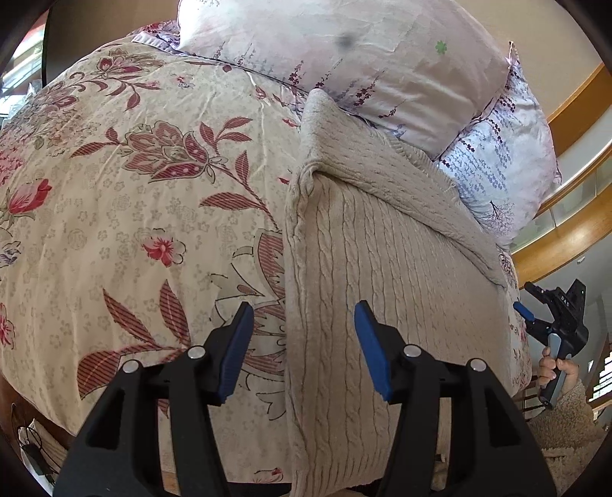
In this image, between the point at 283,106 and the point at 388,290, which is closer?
the point at 388,290

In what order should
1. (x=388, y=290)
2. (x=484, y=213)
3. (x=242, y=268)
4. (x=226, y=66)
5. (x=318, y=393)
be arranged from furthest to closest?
(x=484, y=213) > (x=226, y=66) > (x=388, y=290) > (x=242, y=268) > (x=318, y=393)

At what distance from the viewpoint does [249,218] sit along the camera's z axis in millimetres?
160

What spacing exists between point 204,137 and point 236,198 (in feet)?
0.234

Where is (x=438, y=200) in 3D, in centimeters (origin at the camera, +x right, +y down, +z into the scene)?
(19.8, -7.3, 30.3)

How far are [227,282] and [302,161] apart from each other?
113mm

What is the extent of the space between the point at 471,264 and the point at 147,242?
1.372ft

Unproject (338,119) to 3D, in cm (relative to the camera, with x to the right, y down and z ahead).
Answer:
(4.2, -16.2, 25.8)

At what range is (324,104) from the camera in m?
0.249

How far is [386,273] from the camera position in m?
0.190

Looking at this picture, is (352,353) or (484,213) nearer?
(352,353)

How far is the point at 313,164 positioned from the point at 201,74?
0.204 m

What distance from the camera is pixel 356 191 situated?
8.68 inches

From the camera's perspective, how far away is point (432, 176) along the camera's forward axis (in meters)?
0.377

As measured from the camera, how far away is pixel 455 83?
9.69 inches

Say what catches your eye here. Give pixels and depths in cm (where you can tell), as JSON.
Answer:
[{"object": "floral bedspread", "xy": [134, 210], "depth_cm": 11.8}, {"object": "beige cable-knit sweater", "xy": [386, 268]}]

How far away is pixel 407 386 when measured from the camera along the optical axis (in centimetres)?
6.1

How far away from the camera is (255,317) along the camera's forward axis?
13.3 centimetres
